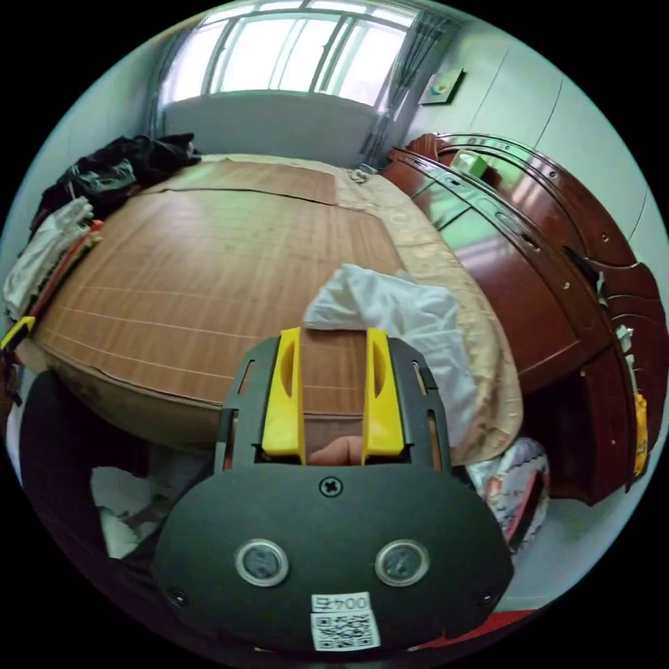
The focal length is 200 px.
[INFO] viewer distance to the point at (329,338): 37.4 centimetres
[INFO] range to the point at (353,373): 34.9 centimetres
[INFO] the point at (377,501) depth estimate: 4.1 centimetres
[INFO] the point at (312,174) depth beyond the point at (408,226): 27.1 centimetres
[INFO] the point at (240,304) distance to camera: 36.0 centimetres
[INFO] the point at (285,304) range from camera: 39.1 centimetres
